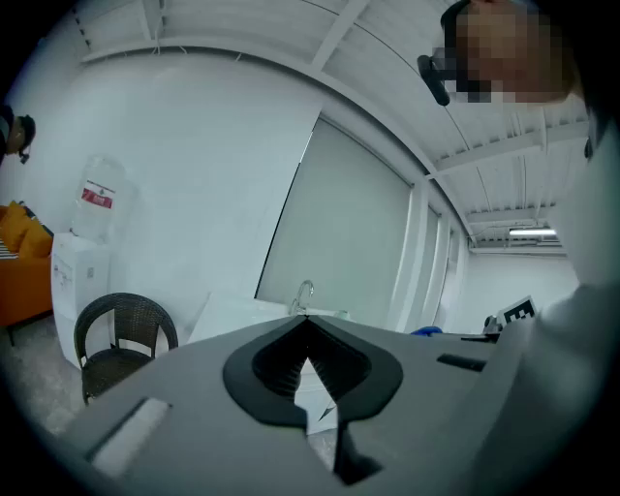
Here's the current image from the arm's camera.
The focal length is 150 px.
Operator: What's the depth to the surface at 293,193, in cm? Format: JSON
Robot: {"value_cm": 113.8}
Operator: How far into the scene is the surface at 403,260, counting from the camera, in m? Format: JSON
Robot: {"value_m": 1.777}
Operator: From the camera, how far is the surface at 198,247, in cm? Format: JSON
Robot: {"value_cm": 73.5}
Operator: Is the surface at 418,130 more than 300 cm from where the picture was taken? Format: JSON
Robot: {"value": false}
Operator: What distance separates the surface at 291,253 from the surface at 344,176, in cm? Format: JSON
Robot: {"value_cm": 91.6}
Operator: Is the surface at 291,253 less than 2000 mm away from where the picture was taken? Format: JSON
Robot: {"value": true}
